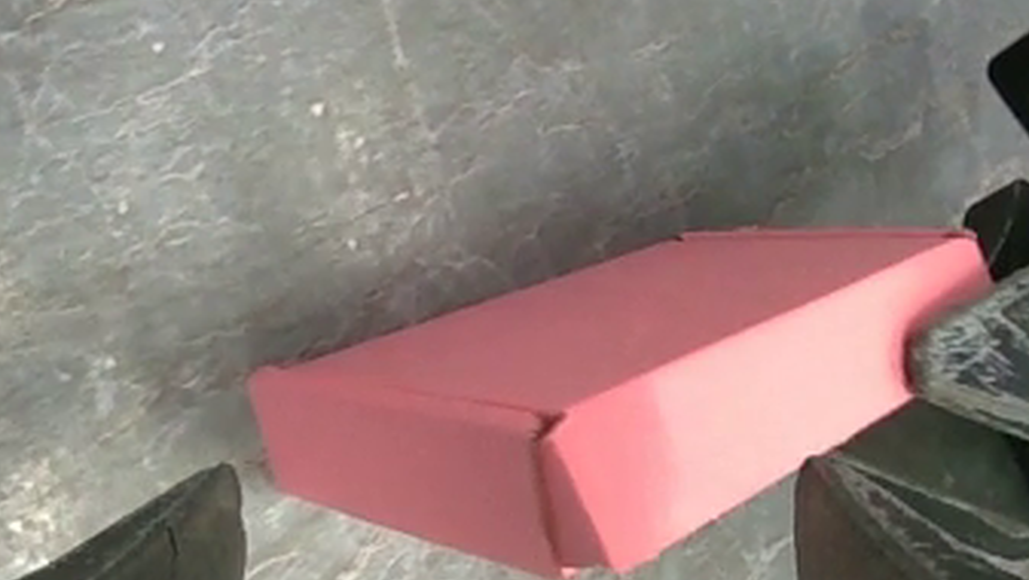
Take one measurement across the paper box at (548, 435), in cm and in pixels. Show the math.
Physical size ≈ 12.1 cm
Endpoints: (325, 506), (934, 314)
Size in pixels = sqrt((934 - 325)^2 + (506 - 314)^2) = 639 px
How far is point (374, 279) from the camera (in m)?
0.247
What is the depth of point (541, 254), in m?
0.277
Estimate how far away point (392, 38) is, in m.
0.246
